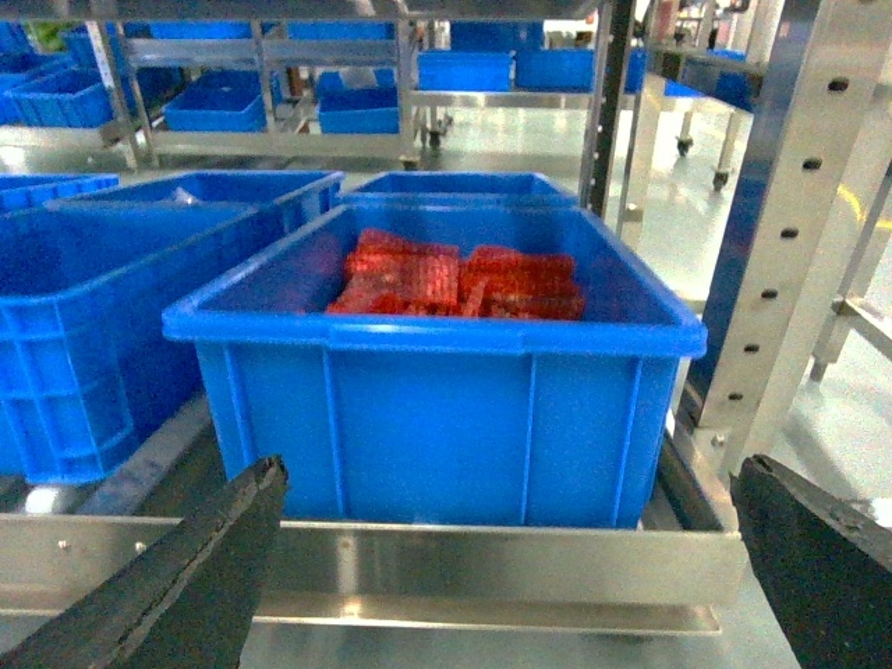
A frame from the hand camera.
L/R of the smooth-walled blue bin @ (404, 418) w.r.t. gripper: left
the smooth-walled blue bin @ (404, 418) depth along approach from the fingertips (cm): 22
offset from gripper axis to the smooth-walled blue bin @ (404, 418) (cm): left: 5, down: 16
